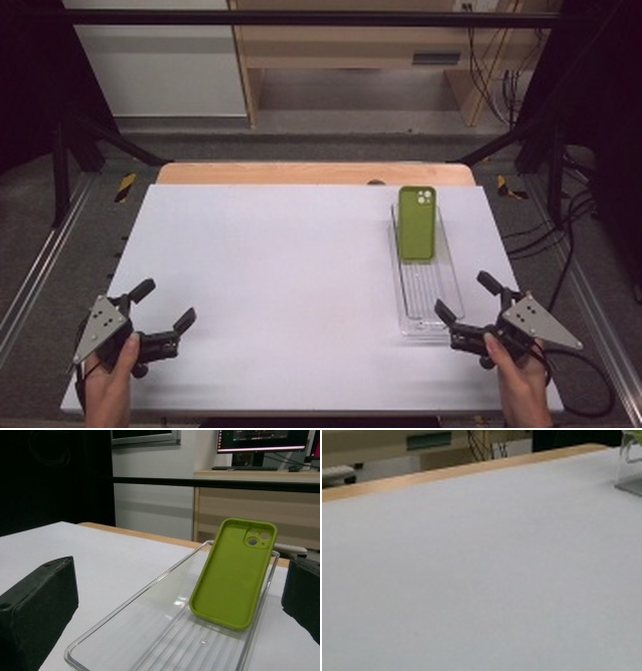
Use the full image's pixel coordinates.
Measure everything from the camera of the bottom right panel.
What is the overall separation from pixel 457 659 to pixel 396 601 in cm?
6.9

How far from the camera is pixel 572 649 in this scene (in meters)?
0.251

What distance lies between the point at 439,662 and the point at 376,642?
42mm

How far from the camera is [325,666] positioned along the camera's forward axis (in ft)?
0.736

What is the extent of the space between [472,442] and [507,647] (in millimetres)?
1592

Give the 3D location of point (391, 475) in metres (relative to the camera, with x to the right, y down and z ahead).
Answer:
(-0.542, -0.448, 2.337)

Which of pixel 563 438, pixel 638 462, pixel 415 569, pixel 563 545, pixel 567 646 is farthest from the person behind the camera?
pixel 563 438

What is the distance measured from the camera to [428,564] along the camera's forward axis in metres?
0.327

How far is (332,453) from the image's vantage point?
1.425m

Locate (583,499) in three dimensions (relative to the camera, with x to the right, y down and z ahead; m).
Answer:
(0.118, -0.060, 0.475)

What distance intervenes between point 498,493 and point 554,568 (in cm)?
17.0

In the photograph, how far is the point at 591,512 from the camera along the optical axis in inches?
17.41

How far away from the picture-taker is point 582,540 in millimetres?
381

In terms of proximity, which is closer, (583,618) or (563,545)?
(583,618)

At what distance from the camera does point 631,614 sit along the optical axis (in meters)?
0.285

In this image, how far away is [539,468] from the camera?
1.892 feet

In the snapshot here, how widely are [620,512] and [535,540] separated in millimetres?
128

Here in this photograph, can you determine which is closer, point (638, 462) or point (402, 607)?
point (402, 607)

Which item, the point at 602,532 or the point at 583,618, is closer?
the point at 583,618

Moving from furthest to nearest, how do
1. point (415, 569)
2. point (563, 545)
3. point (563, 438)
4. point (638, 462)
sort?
point (563, 438), point (638, 462), point (563, 545), point (415, 569)

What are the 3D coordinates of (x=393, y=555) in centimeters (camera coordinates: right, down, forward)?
(-7.6, 0.4, 33.7)

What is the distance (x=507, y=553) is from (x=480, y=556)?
2.6 cm

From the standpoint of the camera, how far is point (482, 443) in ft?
5.799
